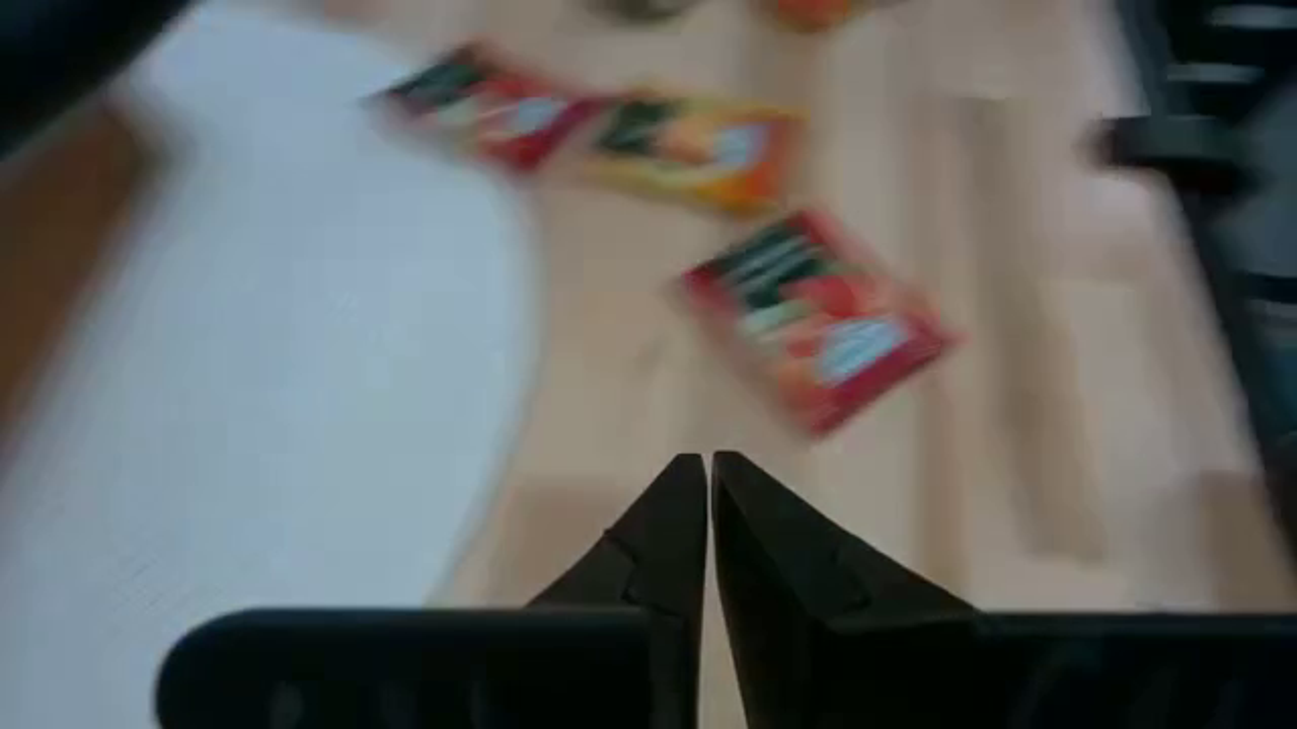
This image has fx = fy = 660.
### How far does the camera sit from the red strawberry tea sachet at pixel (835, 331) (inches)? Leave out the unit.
9.2

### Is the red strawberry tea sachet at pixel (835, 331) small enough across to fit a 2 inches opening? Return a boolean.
false

